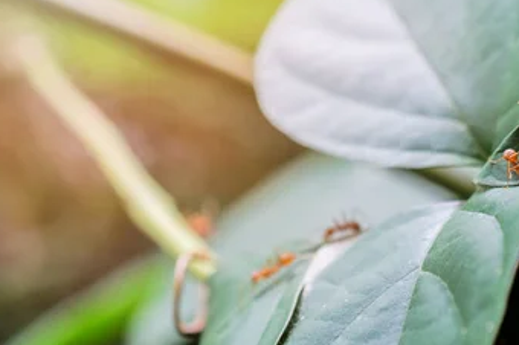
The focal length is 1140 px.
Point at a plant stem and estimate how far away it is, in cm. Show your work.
Location: (112, 154)
Edges: (17, 38), (206, 277)
Size in pixels = √((206 - 17)² + (277 - 38)²) = 305 px
Actual size ≈ 7.4 cm
Distance from the camera = focal length × actual size / size in pixels = 1140 × 7.4 / 305 = 27.7 cm
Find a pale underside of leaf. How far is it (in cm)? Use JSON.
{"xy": [411, 46], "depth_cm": 19.7}
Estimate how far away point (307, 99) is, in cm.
19.6
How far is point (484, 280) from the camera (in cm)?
15.1
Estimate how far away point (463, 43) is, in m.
0.190
